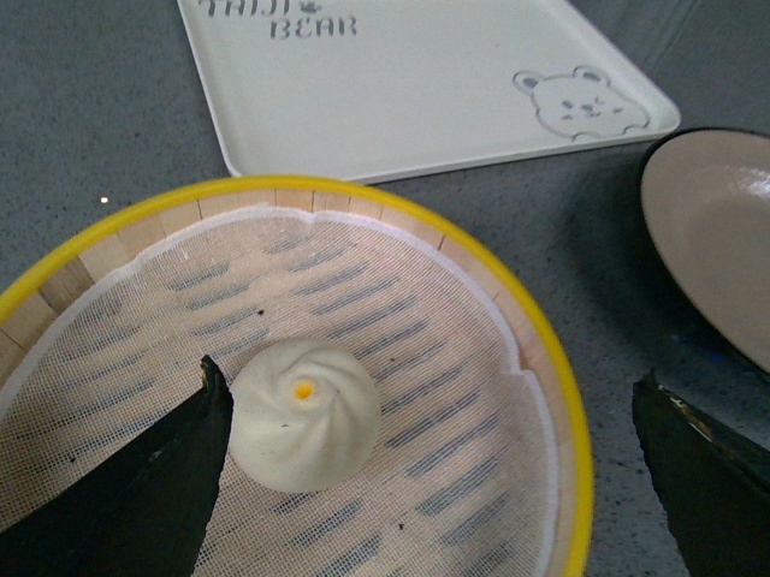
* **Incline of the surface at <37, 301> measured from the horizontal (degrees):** 84°
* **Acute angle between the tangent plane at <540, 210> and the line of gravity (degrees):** 90°
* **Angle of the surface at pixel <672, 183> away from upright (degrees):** 56°
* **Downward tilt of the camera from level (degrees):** 53°
